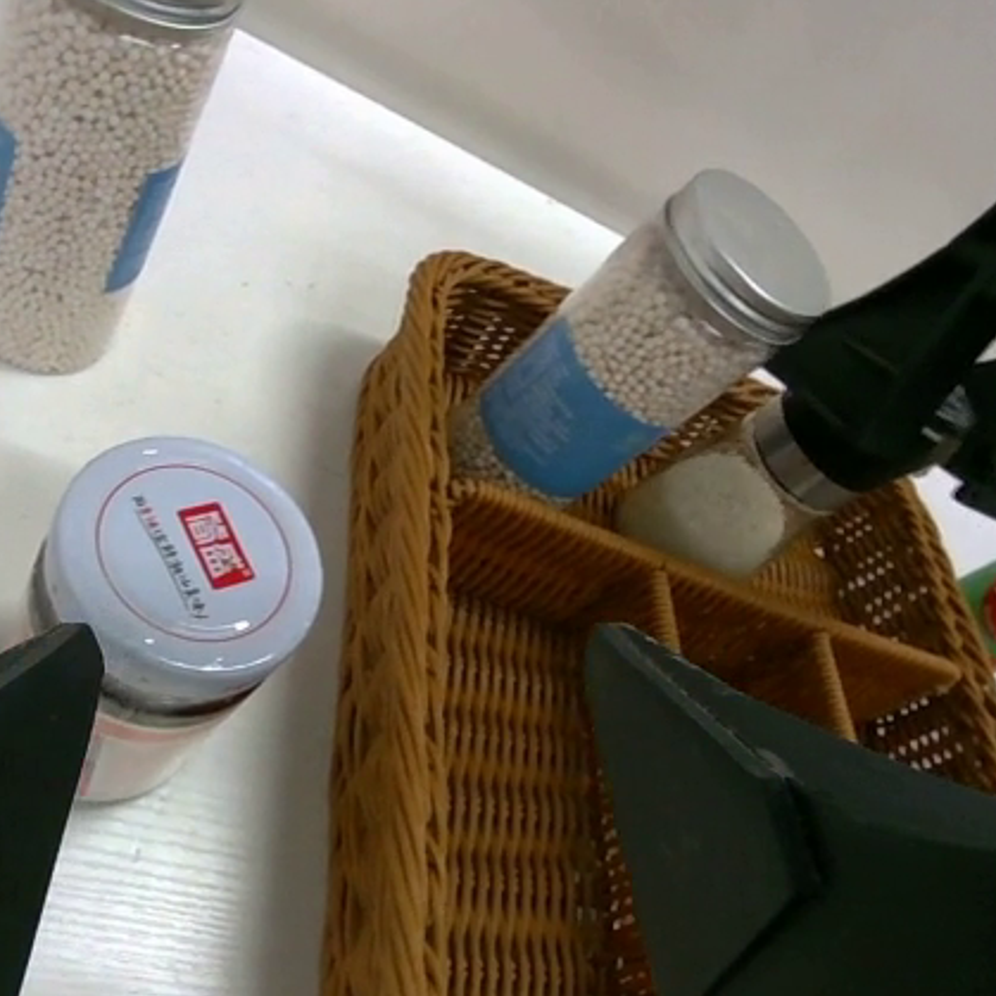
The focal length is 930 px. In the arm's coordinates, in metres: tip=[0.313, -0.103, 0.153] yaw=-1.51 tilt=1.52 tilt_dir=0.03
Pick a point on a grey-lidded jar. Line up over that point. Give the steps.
Grey-lidded jar: pixel (721, 281)
Spot straight below the gripper: (101, 874)
Error right in the picture ~ 0.112 m
Error up in the picture ~ 0.142 m
Picture right, in the arm's axes = (cos(yaw), sin(yaw)) = (cos(-1.51), sin(-1.51)) = (0.061, -0.998)
Picture up, in the arm's axes = (-sin(yaw), cos(yaw)) = (0.998, 0.061)
Move = error right * picture right + error up * picture up = 0.112 * (0.061, -0.998) + 0.142 * (0.998, 0.061) = (0.149, -0.103) m
Goal = tip + move = (0.313, -0.103) + (0.149, -0.103) = (0.462, -0.206) m
Distance to move = sqrt(0.149**2 + (-0.103)**2) = 0.181 m
Lined up before moving (within 0.02 m)? 0.181 >= 0.02, so no
